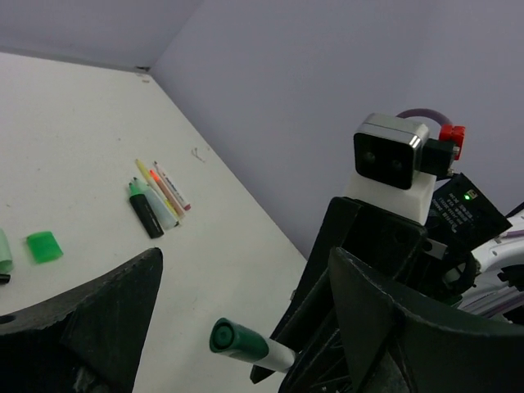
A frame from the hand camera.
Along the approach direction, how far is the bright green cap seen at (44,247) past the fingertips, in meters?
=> 0.11 meters from the fingertips.
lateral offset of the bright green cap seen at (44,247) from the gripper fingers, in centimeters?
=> It's 23 centimeters to the left.
